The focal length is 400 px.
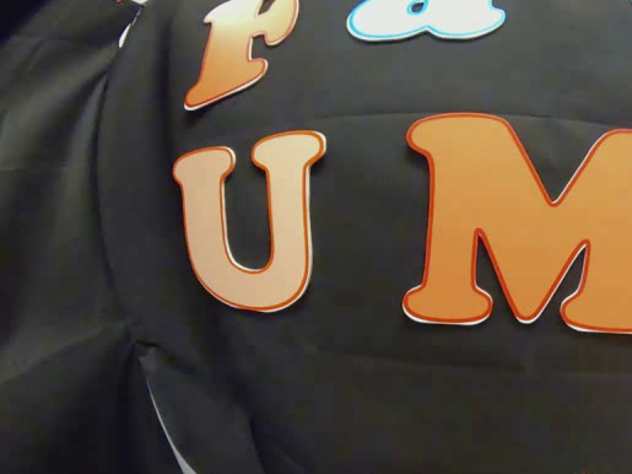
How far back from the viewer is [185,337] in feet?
2.691

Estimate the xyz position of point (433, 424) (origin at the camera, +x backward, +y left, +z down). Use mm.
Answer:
(-534, -172, 336)

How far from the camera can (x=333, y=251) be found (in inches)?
22.94

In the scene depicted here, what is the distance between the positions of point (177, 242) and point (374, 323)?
0.465m

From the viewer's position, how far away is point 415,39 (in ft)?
1.666

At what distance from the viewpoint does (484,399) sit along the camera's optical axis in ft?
1.614

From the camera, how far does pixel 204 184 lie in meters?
0.698

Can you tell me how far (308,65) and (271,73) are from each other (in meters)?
0.069

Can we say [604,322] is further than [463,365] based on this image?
No

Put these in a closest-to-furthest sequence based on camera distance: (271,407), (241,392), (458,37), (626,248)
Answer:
1. (626,248)
2. (458,37)
3. (271,407)
4. (241,392)

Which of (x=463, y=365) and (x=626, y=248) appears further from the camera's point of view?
(x=463, y=365)

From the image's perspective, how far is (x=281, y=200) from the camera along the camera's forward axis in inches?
24.26

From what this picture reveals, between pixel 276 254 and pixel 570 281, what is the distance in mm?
441

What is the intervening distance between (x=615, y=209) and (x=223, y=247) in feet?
2.019

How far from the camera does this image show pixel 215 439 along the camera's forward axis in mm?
852

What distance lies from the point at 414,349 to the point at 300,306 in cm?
19.9

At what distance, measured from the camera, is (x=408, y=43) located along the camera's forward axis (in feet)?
1.682

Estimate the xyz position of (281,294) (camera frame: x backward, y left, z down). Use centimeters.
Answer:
(-64.1, 5.8, 10.2)

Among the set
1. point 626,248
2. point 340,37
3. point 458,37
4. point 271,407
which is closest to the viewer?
point 626,248

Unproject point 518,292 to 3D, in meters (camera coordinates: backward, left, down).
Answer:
(-0.458, -0.263, 0.078)

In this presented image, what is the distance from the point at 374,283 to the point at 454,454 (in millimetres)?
355

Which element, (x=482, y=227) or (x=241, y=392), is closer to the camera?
(x=482, y=227)

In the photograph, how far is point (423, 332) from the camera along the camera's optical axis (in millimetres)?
528
